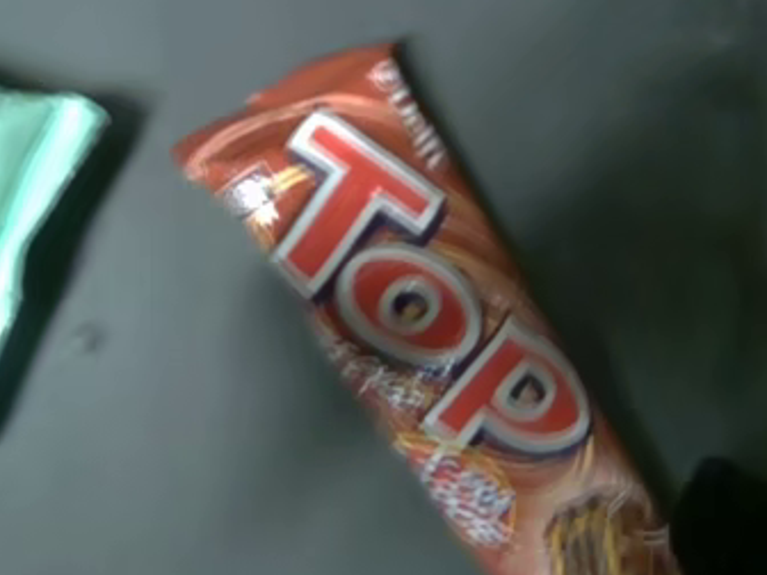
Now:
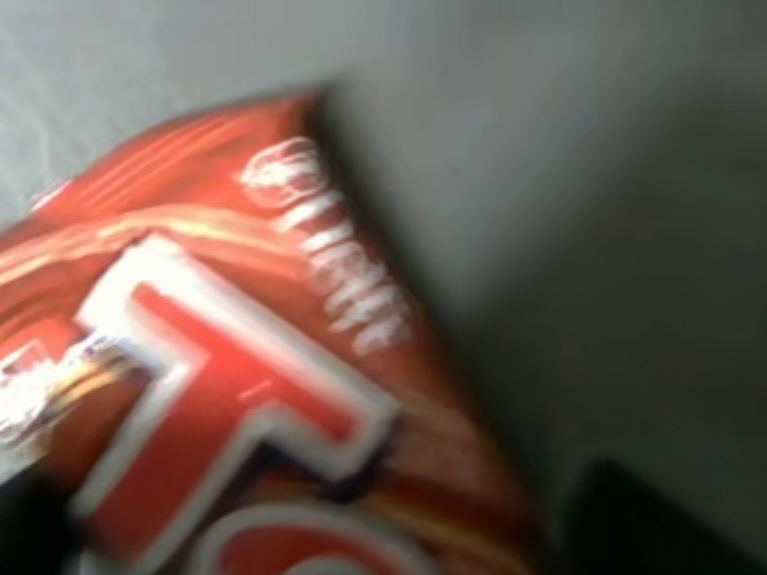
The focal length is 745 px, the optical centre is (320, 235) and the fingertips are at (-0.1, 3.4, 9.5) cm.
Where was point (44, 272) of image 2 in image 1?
[266, 127]
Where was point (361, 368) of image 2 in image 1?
[428, 177]
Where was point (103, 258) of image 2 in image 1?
[297, 119]
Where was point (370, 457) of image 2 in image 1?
[433, 220]
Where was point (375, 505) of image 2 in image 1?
[436, 247]
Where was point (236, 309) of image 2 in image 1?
[365, 143]
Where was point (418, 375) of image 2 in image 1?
[456, 184]
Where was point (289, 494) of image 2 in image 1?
[392, 241]
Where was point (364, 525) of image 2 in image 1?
[430, 258]
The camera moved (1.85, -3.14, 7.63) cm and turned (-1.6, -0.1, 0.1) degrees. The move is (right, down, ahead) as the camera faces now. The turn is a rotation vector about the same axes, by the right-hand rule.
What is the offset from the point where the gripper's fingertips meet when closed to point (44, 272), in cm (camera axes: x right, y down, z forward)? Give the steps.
Same point in image 1: (266, 127)
Lens distortion: small
Without the rotation = (266, 127) rotated by (1.6, 0.1, -0.1) degrees = (267, 106)
Parallax in x = 267 - 44 = 223 px
Pixels from centre = 267 - 320 = -53 px
Depth = (focal length · move right - pixels from centre · move ahead) / parallax = (745 · 1.85 - (-53) · 7.63) / 223 = (1378.25 - (-404.39)) / 223 = 1782.64 / 223 = 8.0 cm
Right of the camera = (x - centre x) · depth / focal length = (44 - 320) · 8.0 / 745 = -3.0 cm
Down from the camera = (y - centre y) · depth / focal length = (272 - 235) · 8.0 / 745 = 0.4 cm
Offset = (right, down, depth) - fingertips = (-3.0, 0.4, 8.0) - (-0.1, 3.4, 9.5) = (-2.9, -3.0, -1.5) cm
Between the fingers? no
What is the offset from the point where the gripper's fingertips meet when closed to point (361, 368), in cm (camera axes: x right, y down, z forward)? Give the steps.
Same point in image 1: (428, 177)
Lens distortion: small
Without the rotation = (428, 177) rotated by (1.6, 0.1, -0.1) degrees = (429, 156)
Parallax in y = 156 - 368 = -212 px
Pixels from centre = 156 - 235 = -79 px
Depth = (focal length · move down - pixels from centre · move ahead) / parallax = (745 · (-3.14) - (-79) · 7.63) / (-212) = (-2339.3 - (-602.77)) / (-212) = -1736.53 / (-212) = 8.2 cm
Right of the camera = (x - centre x) · depth / focal length = (361 - 320) · 8.2 / 745 = 0.5 cm
Down from the camera = (y - centre y) · depth / focal length = (368 - 235) · 8.2 / 745 = 1.5 cm
Offset = (right, down, depth) - fingertips = (0.5, 1.5, 8.2) - (-0.1, 3.4, 9.5) = (0.6, -1.9, -1.3) cm
Between the fingers? no
